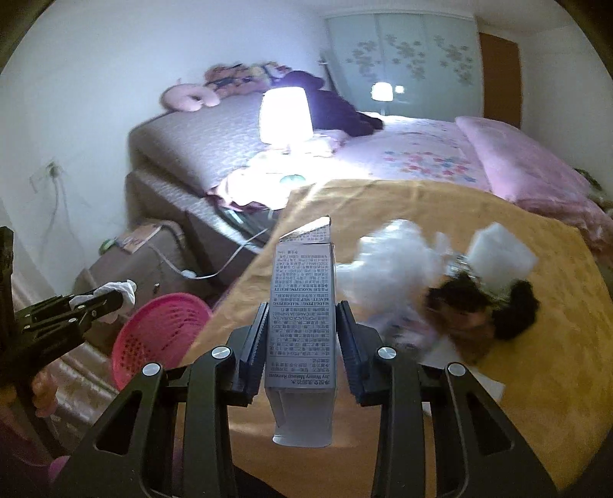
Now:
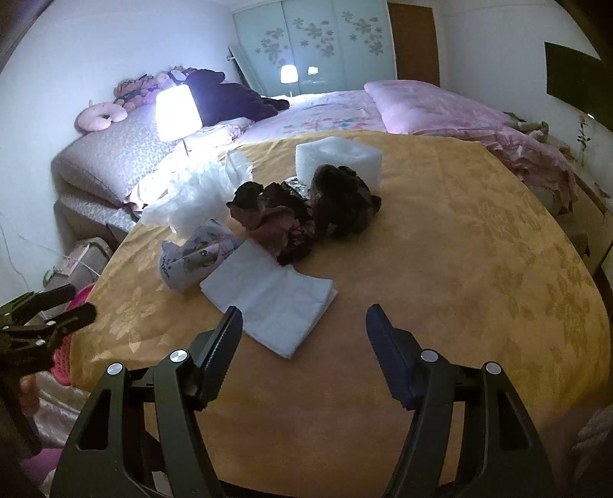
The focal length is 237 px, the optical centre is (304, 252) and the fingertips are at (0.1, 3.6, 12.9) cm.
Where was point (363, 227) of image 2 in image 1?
[520, 333]
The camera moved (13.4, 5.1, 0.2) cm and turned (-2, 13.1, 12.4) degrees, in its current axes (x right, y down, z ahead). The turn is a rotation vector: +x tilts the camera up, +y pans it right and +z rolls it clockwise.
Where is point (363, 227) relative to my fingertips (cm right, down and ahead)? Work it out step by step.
In image 1: (520, 333)
Lens distortion: too large to triangulate
Estimated depth ≈ 19.7 cm
Right of the camera ≈ 5.1 cm
Down from the camera ≈ -2.1 cm
From the fingertips = (right, down, depth) - fingertips = (5.1, -2.1, 19.7) - (0.1, 3.6, 12.9) = (5.0, -5.7, 6.8) cm
Would closing now pinch that exact spot? no
